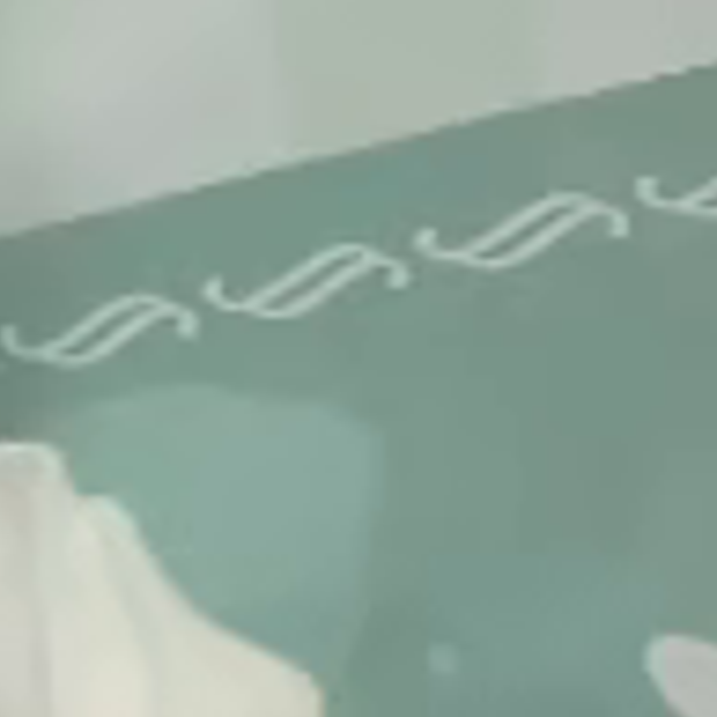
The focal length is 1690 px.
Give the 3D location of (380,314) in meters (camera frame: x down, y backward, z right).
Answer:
(-0.007, -0.297, 0.004)

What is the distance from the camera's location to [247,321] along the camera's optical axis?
0.975 feet

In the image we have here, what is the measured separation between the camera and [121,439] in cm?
29.8

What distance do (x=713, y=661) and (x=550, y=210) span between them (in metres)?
0.081

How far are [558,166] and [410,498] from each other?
2.40 inches

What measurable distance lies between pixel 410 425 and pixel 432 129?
0.050 meters

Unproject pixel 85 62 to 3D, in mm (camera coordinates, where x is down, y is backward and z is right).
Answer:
(-51, -296, -47)

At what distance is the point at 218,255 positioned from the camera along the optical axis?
0.297m

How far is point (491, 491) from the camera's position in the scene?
29.7 cm

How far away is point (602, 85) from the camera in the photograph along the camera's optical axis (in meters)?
0.297

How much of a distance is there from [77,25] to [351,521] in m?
0.098

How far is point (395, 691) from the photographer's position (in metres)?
0.298

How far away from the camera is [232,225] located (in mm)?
297

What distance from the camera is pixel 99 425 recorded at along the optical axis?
11.73 inches

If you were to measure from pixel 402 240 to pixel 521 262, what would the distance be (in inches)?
0.79

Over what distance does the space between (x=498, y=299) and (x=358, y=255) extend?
25 millimetres

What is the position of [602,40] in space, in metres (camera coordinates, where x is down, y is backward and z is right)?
(-0.052, -0.297, 0.039)

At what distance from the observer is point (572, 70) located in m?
0.297
